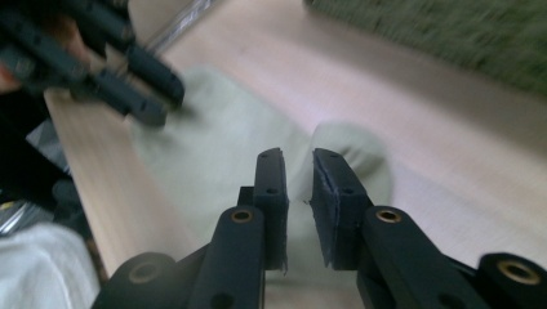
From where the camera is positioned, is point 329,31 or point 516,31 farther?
point 329,31

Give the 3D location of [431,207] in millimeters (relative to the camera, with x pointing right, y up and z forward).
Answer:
(64, -22, 112)

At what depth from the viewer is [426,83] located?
0.454 ft

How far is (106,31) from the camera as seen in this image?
160 mm

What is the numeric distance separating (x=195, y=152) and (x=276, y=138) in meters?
0.052

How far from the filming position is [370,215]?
0.066m

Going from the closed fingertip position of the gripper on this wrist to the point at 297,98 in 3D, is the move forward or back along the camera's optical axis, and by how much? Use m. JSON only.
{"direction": "forward", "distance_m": 0.050}

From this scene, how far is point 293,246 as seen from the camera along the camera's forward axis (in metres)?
0.105

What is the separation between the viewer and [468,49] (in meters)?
0.124

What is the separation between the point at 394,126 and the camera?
134 millimetres

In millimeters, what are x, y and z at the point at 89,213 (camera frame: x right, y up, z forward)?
(-117, -38, 177)

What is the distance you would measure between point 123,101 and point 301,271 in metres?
0.123

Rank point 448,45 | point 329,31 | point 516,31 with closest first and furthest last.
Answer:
point 516,31
point 448,45
point 329,31

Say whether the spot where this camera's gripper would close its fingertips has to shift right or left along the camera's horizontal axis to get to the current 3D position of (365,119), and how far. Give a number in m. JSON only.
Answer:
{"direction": "right", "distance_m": 0.038}

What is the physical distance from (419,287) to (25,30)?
7.51 inches

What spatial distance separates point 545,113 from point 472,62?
1.37 inches

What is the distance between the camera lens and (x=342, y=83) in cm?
15.6

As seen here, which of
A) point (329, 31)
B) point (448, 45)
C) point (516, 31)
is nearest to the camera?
point (516, 31)

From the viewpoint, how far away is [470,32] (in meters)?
0.118

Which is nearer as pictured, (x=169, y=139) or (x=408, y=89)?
(x=408, y=89)

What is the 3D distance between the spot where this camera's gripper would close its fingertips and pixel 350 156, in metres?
0.022

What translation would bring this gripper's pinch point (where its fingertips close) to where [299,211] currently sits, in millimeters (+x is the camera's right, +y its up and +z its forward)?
(2, -17, 1)

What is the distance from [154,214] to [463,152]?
0.519 ft

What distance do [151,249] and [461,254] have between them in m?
0.143

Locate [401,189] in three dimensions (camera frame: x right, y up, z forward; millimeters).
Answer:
(54, -15, 117)

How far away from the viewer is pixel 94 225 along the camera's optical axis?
0.171 meters
